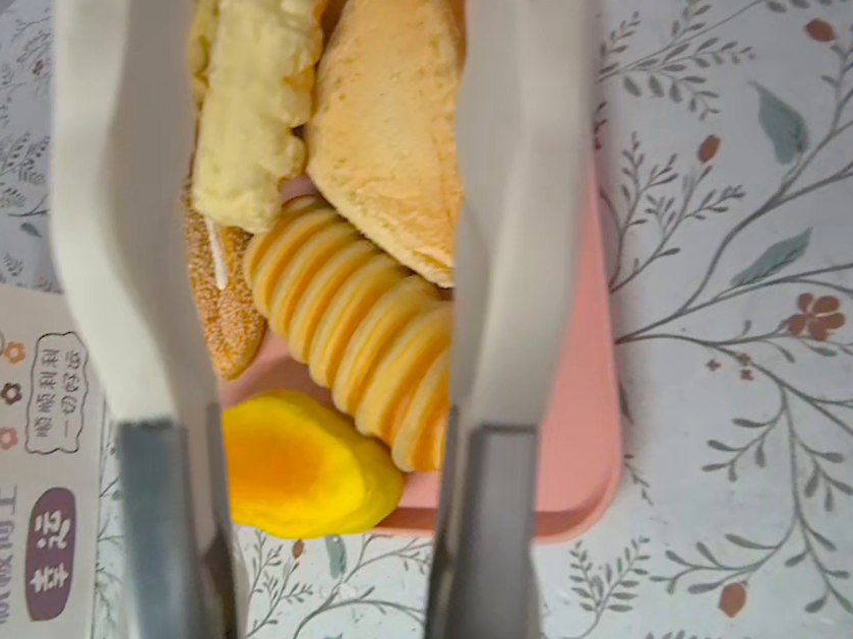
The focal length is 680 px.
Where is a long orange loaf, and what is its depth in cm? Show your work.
Pixel: (358, 316)
Opposite edges: (317, 382), (419, 276)
Apparent size = √((419 - 317)² + (382 - 276)²) = 147 px
Physical size ≈ 6.4 cm
Distance from the camera = focal length · physical size / apparent size = 680 · 6.4 / 147 = 29.6 cm
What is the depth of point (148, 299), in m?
0.07
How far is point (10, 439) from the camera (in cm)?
39.1
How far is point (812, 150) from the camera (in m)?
0.24
